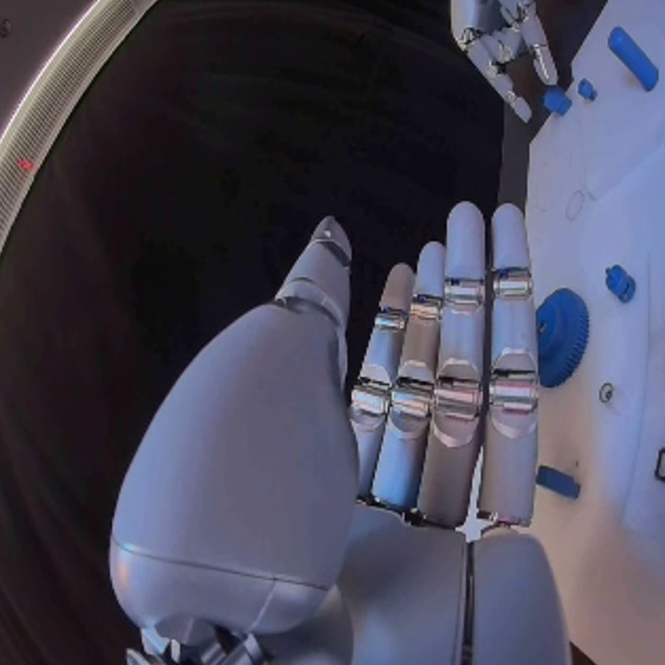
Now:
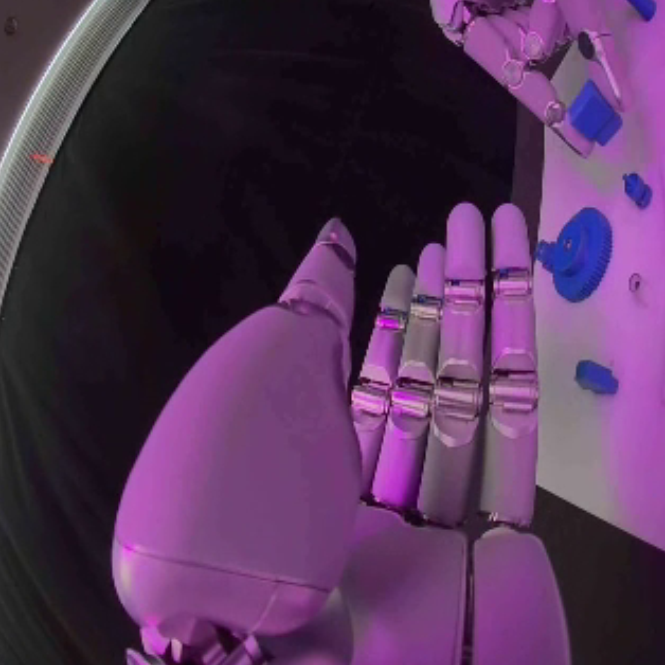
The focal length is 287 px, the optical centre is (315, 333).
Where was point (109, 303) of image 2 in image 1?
[87, 320]
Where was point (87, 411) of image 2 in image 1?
[62, 427]
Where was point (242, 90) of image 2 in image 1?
[230, 113]
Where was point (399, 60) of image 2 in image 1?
[388, 94]
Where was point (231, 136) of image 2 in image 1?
[216, 161]
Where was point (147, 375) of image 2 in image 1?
[122, 397]
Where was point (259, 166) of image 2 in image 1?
[242, 194]
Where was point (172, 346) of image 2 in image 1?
[148, 370]
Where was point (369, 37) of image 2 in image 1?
[360, 68]
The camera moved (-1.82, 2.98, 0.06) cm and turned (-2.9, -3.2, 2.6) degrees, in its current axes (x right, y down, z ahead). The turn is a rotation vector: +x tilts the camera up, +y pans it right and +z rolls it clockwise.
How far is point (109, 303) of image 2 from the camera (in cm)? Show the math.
Same point in image 1: (87, 320)
Lens distortion: too large to triangulate
Depth: about 64.9 cm
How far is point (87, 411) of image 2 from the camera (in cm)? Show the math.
Same point in image 1: (62, 427)
Lens distortion: too large to triangulate
Depth: about 61.3 cm
